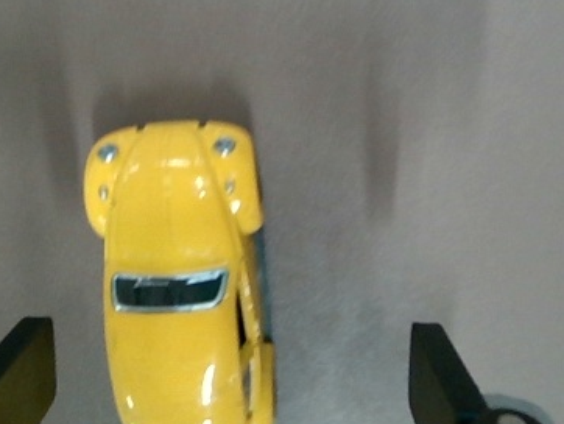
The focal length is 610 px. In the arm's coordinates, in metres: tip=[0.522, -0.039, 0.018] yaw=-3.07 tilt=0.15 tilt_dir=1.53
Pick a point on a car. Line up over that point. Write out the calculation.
Car: at (178, 284)
Spot straight below the gripper: (233, 356)
Error right in the picture ≈ -0.012 m
Error up in the picture ≈ 0.024 m
Picture right, in the arm's axes = (cos(yaw), sin(yaw)) = (cos(-3.07), sin(-3.07)) = (-0.997, -0.072)
Picture up, in the arm's axes = (-sin(yaw), cos(yaw)) = (0.072, -0.997)
Move = error right × picture right + error up × picture up = -0.012 × (-0.997, -0.072) + 0.024 × (0.072, -0.997) = (0.014, -0.023) m
Goal = tip + move = (0.522, -0.039) + (0.014, -0.023) = (0.536, -0.062) m
Distance to move = √(0.014² + (-0.023)²) = 0.027 m
Lined up before moving (within 0.02 m)? 0.027 ≥ 0.02, so no
